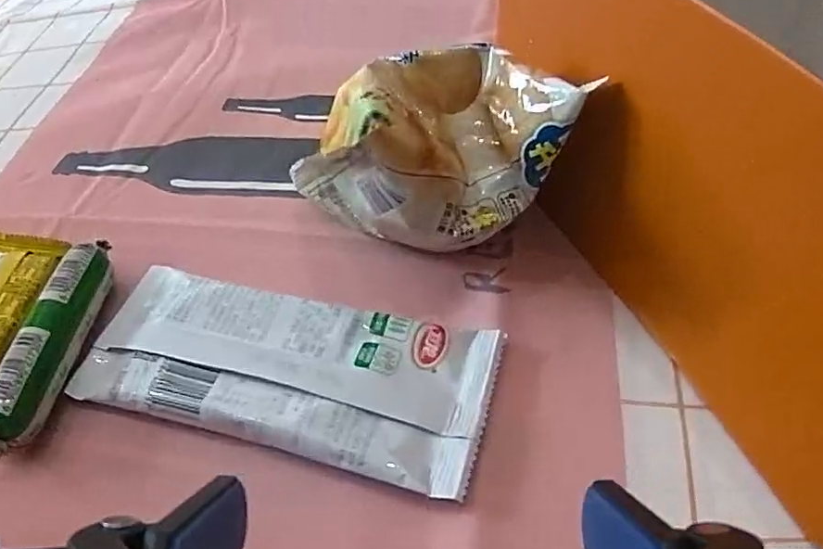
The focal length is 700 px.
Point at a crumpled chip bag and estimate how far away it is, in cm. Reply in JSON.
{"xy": [450, 145], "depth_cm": 23.4}
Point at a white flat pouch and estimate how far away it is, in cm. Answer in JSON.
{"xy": [298, 383], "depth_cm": 21.6}
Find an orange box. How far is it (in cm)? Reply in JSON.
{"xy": [798, 275], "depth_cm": 16.7}
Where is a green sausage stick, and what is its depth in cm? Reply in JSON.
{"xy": [48, 341], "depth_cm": 21.6}
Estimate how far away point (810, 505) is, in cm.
18.5
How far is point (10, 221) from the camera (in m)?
0.284
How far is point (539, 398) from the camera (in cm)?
22.5
